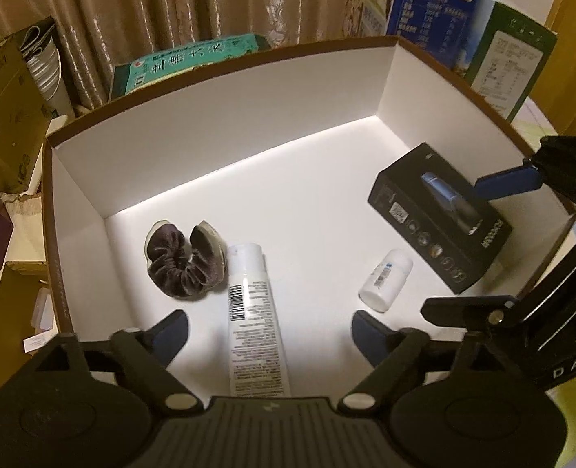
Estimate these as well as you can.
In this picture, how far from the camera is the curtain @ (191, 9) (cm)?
85.6 cm
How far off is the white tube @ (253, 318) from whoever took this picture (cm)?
20.0 cm
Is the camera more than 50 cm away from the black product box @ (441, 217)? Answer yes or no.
no
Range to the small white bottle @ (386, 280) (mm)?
222 mm
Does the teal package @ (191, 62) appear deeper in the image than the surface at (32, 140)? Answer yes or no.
no
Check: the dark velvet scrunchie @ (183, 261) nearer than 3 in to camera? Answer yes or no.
no
